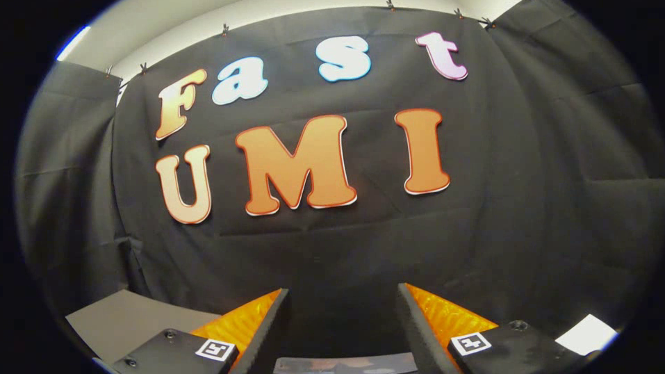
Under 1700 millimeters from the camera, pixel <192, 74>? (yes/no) Yes
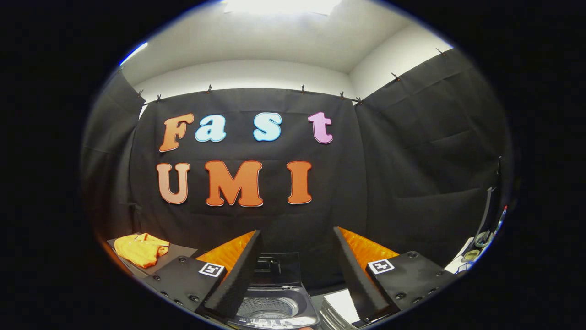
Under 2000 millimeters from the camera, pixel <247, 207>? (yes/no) Yes
